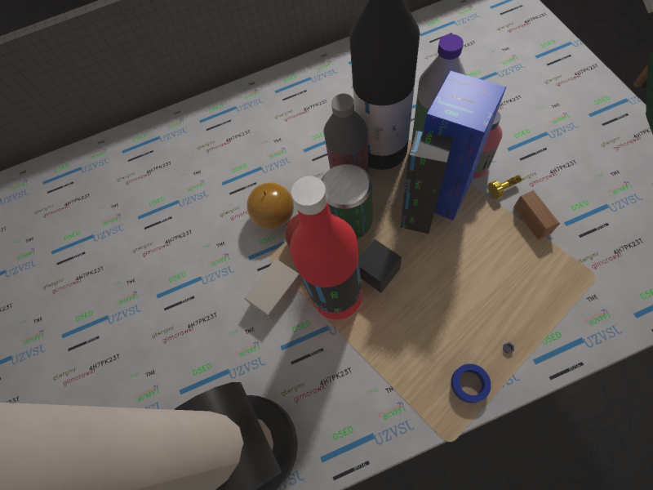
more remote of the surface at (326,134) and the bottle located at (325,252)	The surface at (326,134).
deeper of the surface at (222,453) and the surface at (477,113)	The surface at (477,113).
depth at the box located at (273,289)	62 cm.
